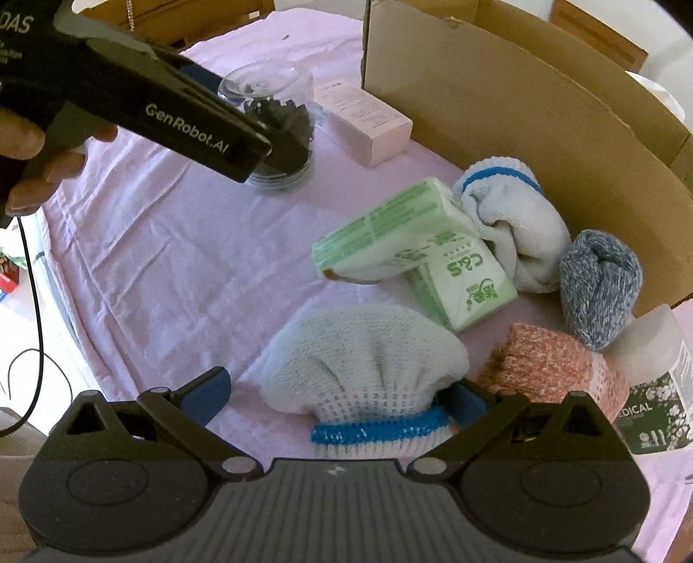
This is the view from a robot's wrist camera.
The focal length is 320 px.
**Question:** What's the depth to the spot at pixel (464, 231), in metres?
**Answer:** 0.122 metres

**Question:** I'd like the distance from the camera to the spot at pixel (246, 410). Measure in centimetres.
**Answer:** 14.0 centimetres

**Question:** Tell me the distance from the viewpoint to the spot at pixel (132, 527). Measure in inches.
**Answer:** 1.3 inches

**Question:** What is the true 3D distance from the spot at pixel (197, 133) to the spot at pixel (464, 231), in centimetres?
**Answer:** 10.5 centimetres

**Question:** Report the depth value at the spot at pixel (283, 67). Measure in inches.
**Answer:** 5.7 inches

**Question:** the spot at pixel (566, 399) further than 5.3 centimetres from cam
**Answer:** yes

